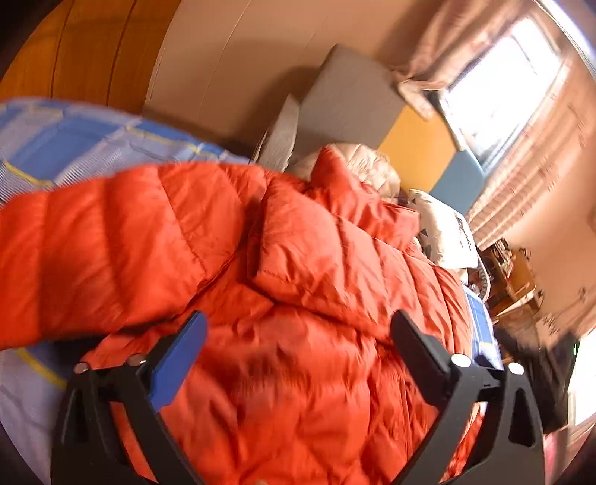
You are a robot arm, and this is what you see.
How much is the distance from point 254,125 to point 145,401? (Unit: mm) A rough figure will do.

Approx. 1313 millimetres

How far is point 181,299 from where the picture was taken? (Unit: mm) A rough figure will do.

Approx. 154 millimetres

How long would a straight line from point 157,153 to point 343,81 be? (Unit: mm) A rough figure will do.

Approx. 791 millimetres

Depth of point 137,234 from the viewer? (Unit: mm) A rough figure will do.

Approx. 146 millimetres

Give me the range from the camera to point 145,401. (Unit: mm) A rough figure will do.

Approx. 45 millimetres

